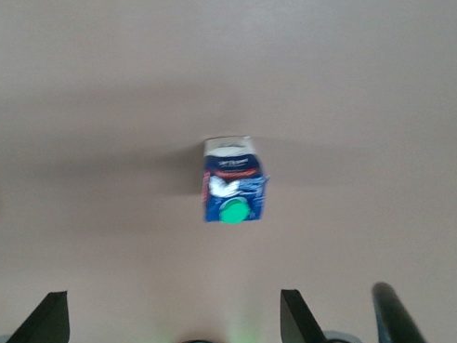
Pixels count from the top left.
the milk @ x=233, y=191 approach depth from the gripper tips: 10.6 inches
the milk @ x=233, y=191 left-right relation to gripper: right
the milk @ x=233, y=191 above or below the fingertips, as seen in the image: above
